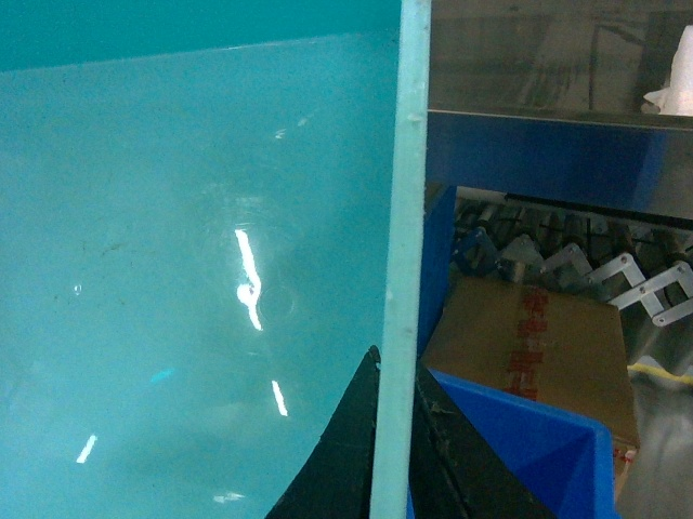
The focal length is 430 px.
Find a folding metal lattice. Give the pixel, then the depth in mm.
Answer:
(645, 289), 989 mm

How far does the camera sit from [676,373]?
1.019 m

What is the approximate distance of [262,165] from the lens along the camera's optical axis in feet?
0.556

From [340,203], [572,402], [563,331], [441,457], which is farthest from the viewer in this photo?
[563,331]

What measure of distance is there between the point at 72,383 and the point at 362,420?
155 mm

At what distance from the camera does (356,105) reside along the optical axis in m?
0.152

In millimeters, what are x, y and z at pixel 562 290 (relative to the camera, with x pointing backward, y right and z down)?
(-1068, 518, 54)

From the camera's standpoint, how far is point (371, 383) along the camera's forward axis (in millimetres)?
84

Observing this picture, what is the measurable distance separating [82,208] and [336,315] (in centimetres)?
12.1

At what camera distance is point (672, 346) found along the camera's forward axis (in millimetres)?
1019

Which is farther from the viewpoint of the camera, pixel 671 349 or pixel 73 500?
pixel 671 349

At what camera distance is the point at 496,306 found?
3.298 ft

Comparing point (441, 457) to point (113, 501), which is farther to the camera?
point (113, 501)

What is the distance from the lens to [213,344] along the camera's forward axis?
0.550 feet

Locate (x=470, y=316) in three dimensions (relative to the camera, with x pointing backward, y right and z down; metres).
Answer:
(-0.976, 0.264, 0.108)

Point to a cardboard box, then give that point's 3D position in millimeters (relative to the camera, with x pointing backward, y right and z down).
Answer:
[531, 346], at (-879, 362, 160)

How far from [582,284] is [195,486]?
3.545 ft

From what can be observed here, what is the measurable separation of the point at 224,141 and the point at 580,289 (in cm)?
107.2

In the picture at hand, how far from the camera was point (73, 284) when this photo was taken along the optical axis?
0.180 m
